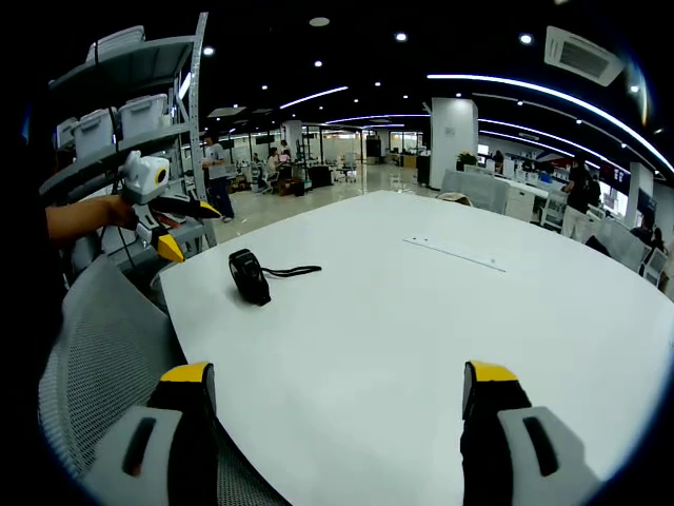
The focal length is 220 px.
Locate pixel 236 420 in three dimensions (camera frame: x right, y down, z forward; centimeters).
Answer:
(-12.1, 18.4, 18.7)

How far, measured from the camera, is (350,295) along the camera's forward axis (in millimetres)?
399

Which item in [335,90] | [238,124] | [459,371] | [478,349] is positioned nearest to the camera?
[459,371]

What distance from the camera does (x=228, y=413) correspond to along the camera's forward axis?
0.193m

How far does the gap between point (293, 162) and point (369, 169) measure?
201.8 cm

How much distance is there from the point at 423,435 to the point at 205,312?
40.2 centimetres

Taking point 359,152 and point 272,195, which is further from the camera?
point 359,152

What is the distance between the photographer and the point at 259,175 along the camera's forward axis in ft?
17.292

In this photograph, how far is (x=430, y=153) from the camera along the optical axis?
16.707 ft

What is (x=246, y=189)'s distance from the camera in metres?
5.652

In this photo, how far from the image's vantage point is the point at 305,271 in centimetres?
47.5

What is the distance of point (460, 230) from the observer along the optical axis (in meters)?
0.678

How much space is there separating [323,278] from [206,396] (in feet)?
1.259

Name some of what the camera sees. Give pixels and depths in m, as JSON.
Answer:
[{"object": "tape measure", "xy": [250, 276], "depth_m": 0.372}]

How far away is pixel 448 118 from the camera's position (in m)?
4.320

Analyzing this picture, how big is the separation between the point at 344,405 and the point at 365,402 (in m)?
0.024

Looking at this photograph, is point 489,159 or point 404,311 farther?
point 489,159

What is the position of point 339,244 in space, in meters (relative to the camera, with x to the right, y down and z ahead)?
(-0.004, -0.046, 0.599)
